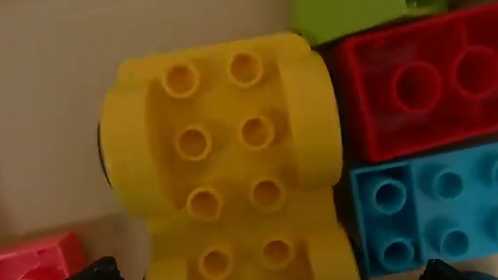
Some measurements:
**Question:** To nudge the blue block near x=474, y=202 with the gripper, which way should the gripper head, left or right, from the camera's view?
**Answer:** Right.

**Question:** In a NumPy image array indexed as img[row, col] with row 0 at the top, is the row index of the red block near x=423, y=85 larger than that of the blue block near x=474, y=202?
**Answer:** No.

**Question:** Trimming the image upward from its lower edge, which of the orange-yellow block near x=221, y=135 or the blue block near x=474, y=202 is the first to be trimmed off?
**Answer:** The blue block.

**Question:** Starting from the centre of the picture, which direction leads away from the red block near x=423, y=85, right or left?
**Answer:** Left.

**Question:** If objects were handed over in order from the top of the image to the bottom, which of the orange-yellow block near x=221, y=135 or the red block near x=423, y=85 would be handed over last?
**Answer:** The orange-yellow block.

